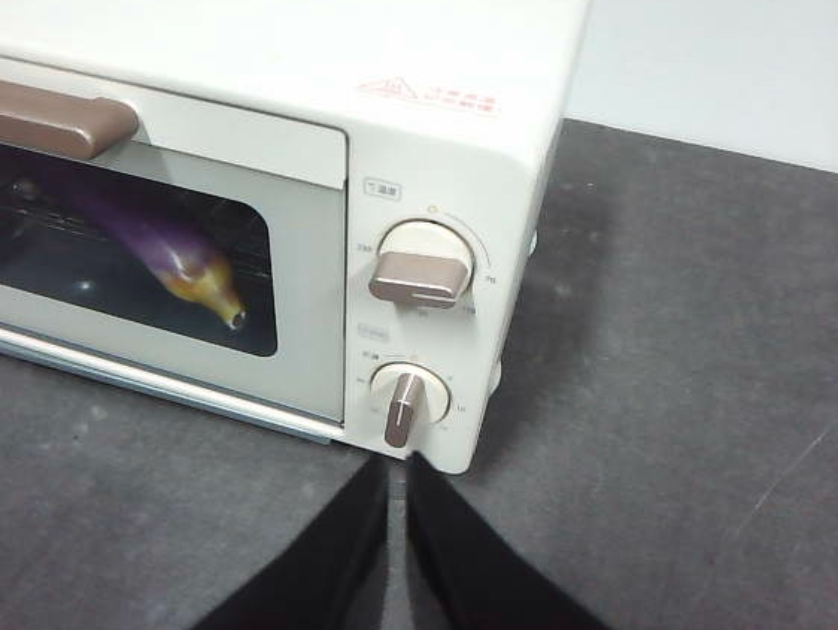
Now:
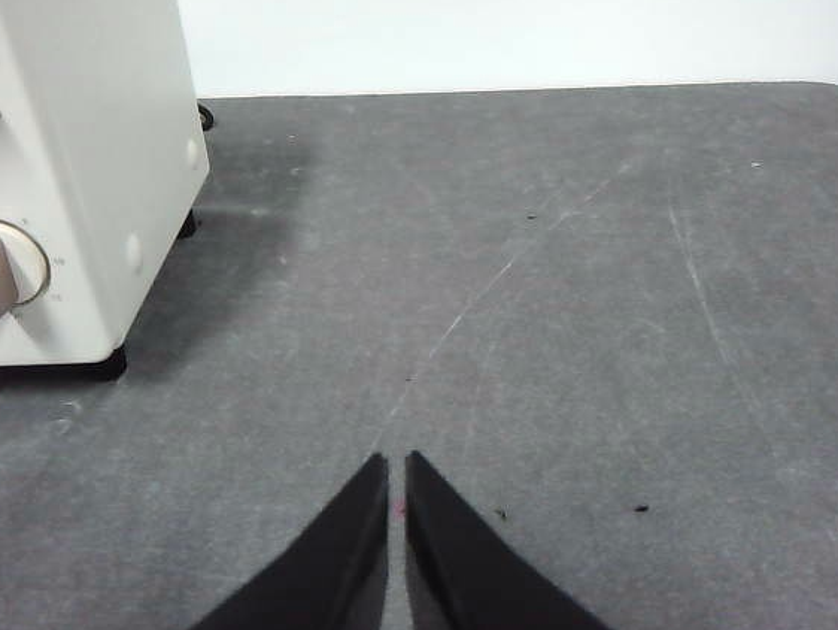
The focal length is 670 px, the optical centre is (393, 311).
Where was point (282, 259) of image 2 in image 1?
[585, 358]
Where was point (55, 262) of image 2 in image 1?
[458, 408]
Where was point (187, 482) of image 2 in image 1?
hidden
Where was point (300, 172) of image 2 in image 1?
[599, 239]
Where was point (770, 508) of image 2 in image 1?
out of view
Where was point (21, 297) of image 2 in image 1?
[417, 423]
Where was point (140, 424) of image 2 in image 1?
hidden
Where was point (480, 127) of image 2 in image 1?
[795, 222]
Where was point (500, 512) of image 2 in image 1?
out of view
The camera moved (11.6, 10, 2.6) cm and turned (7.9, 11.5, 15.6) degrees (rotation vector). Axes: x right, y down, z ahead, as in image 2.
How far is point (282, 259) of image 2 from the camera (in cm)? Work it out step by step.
Match in image 1: (585, 358)
Lens distortion: small
Corrected for the turn = (585, 358) rotated by (-7.9, -11.5, -15.6) degrees = (466, 413)
Shift in x = 466 − 282 = 184 px
Pixels from centre = 466 − 393 = 73 px
Depth = (focal length × move right − pixels from centre × move ahead) ÷ shift = (670 × 11.6 − 73 × 2.6) ÷ 184 = (7772 − 189.8) ÷ 184 = 7582.2 ÷ 184 = 41.2 cm
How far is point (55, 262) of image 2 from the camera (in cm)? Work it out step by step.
Match in image 1: (458, 408)
Lens distortion: small
Corrected for the turn = (458, 408) rotated by (-7.9, -11.5, -15.6) degrees = (362, 500)
Shift in x = 362 − 55 = 307 px
Pixels from centre = 362 − 393 = -31 px
Depth = (focal length × move right − pixels from centre × move ahead) ÷ shift = (670 × 11.6 − (-31) × 2.6) ÷ 307 = (7772 − (-80.6)) ÷ 307 = 7852.6 ÷ 307 = 25.6 cm
